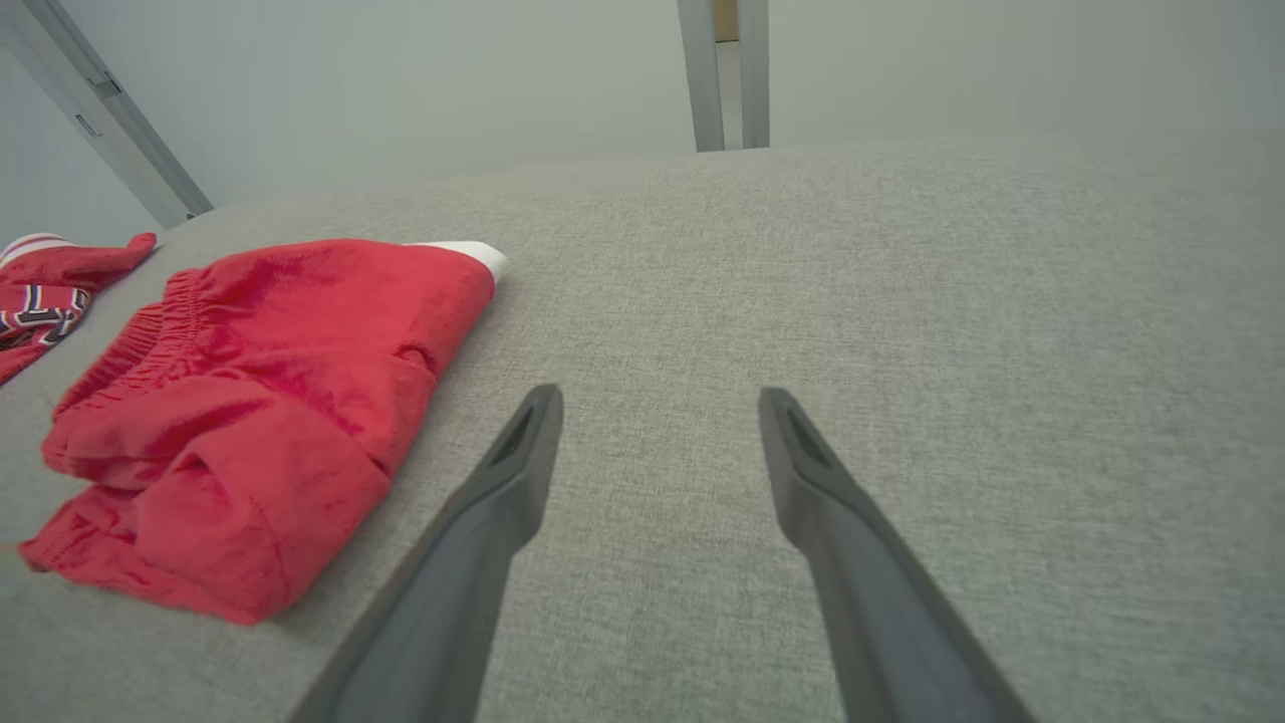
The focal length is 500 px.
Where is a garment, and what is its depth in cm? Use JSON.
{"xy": [243, 410], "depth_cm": 15.7}
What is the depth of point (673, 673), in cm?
12.1
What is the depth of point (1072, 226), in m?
0.211
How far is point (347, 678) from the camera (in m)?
0.051
